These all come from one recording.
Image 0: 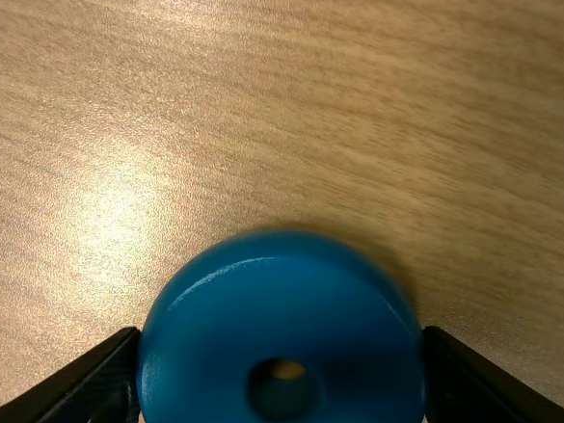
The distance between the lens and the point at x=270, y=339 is 3 inches.
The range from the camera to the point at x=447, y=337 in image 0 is 3 inches.
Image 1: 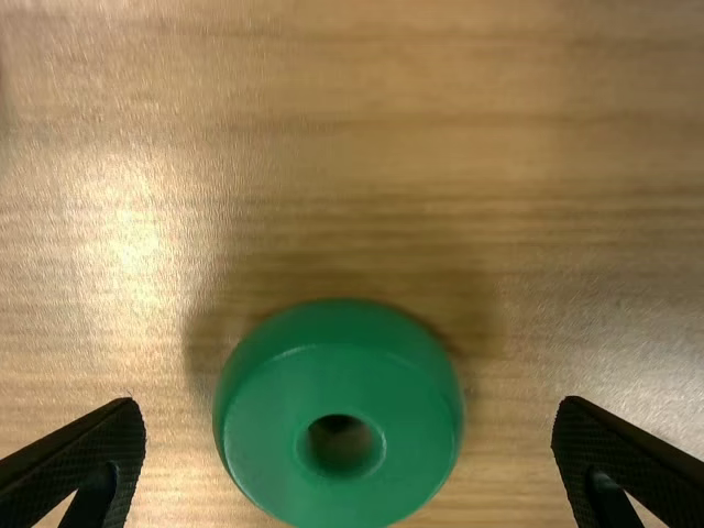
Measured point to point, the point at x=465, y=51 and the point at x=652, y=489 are 3 inches apart.
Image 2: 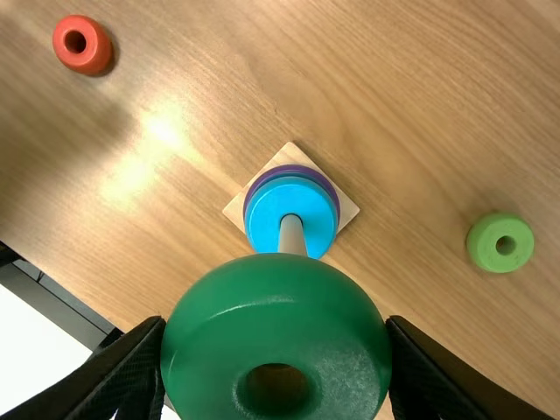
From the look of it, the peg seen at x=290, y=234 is 7 inches from the camera.
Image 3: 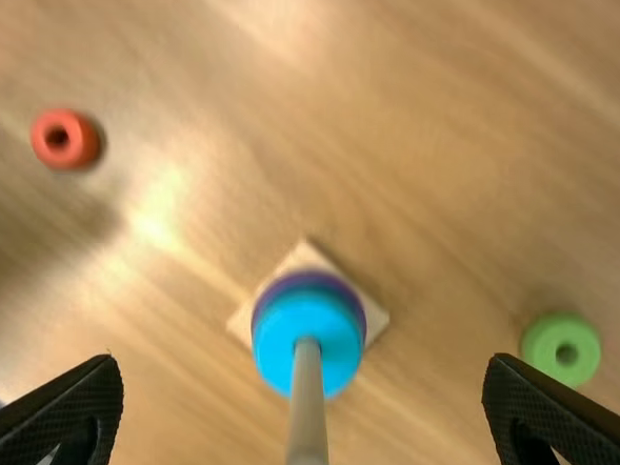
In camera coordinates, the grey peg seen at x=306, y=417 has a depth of 6 inches.
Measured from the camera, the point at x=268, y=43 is 12 inches away.
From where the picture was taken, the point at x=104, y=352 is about 12 inches away.
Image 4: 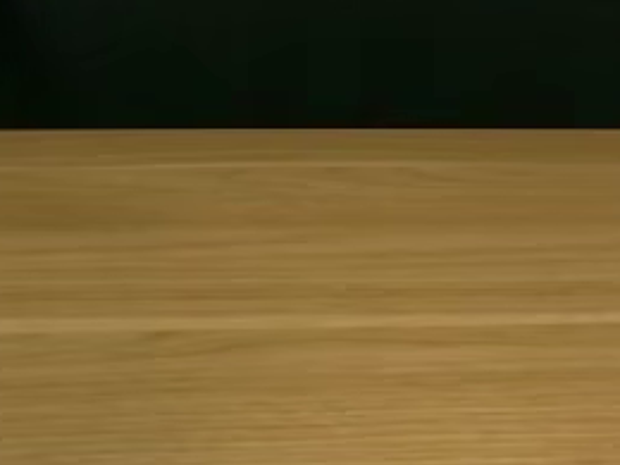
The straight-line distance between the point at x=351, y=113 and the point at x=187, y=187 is 9 inches.
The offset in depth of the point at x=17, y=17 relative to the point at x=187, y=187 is 6 inches.
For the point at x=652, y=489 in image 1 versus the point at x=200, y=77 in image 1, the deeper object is the point at x=200, y=77 in image 1.
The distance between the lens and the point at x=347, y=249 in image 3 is 12 inches.
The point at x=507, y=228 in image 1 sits 4 inches from the camera.
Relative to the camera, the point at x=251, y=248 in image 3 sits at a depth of 12 inches.
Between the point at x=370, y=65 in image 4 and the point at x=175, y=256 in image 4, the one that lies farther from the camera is the point at x=370, y=65 in image 4.
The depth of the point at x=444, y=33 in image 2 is 11 inches.
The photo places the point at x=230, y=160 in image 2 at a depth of 12 inches.
